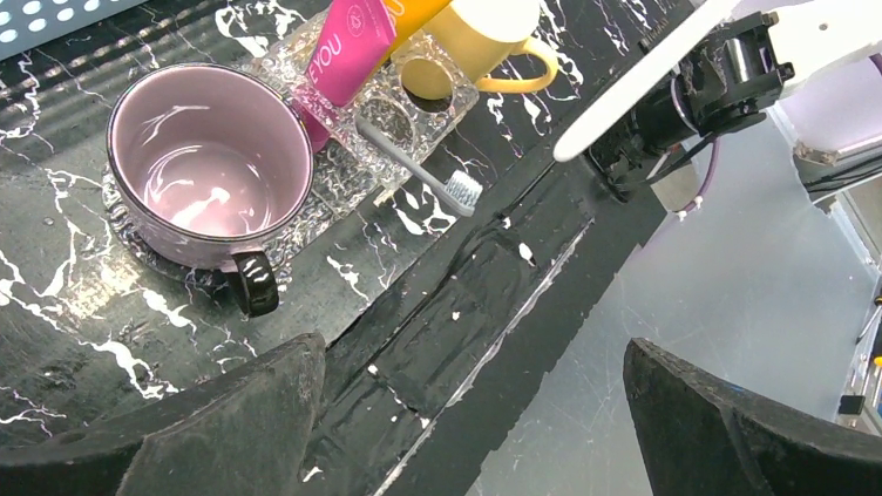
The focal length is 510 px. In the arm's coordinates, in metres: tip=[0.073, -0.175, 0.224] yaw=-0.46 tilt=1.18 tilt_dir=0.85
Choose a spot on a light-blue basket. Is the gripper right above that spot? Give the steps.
Light-blue basket: at (18, 34)
Going straight down, the gripper lands at: (299, 376)
Error right in the image ≈ -0.162 m
Error up in the image ≈ 0.171 m
Image right, in the arm's axes = (cos(yaw), sin(yaw)) = (cos(-0.46), sin(-0.46)) = (0.896, -0.444)
Image up, in the arm's axes = (-sin(yaw), cos(yaw)) = (0.444, 0.896)
Move = error right × image right + error up × image up = -0.162 × (0.896, -0.444) + 0.171 × (0.444, 0.896) = (-0.069, 0.225) m
New position = tip + move = (0.073, -0.175) + (-0.069, 0.225) = (0.004, 0.050) m
Distance to move = √((-0.069)² + 0.225²) = 0.235 m
Lined up (within 0.02 m)? 0.235 ≥ 0.02, so no
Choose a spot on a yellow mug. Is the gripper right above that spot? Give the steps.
Yellow mug: at (480, 28)
Going straight down, the gripper lands at: (299, 376)
Error right in the image ≈ 0.067 m
Error up in the image ≈ 0.210 m
Image right, in the arm's axes = (cos(yaw), sin(yaw)) = (cos(-0.46), sin(-0.46)) = (0.896, -0.444)
Image up, in the arm's axes = (-sin(yaw), cos(yaw)) = (0.444, 0.896)
Move = error right × image right + error up × image up = 0.067 × (0.896, -0.444) + 0.210 × (0.444, 0.896) = (0.153, 0.158) m
New position = tip + move = (0.073, -0.175) + (0.153, 0.158) = (0.226, -0.017) m
Distance to move = √(0.153² + 0.158²) = 0.220 m
Lined up (within 0.02 m)? 0.220 ≥ 0.02, so no
